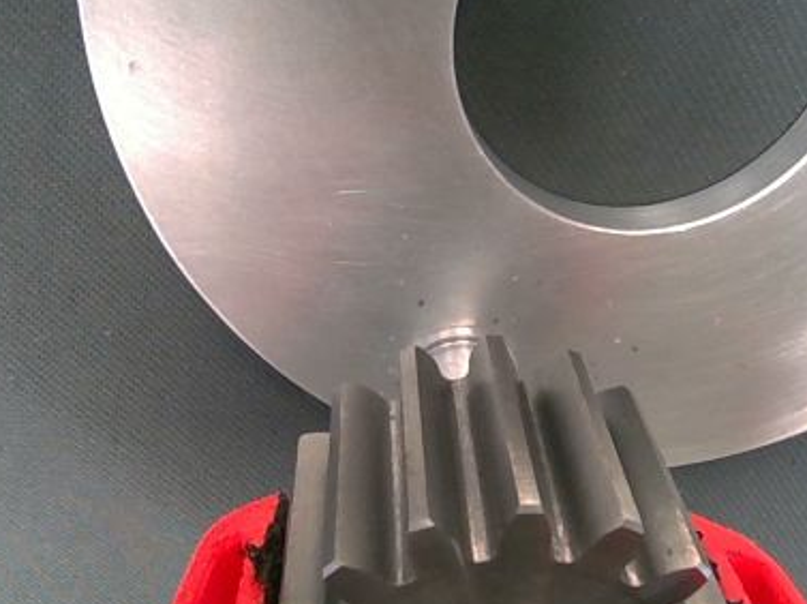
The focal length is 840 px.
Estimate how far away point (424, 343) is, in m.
0.12
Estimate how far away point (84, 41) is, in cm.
9.7
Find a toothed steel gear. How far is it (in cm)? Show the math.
Location: (499, 598)
Edges: (281, 600), (693, 533)
Apparent size = sqrt((693 - 281)^2 + (600 - 533)^2) = 417 px
Physical size ≈ 3.8 cm
Depth = focal length * physical size / apparent size = 840 * 3.8 / 417 = 7.7 cm
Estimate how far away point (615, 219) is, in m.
0.11
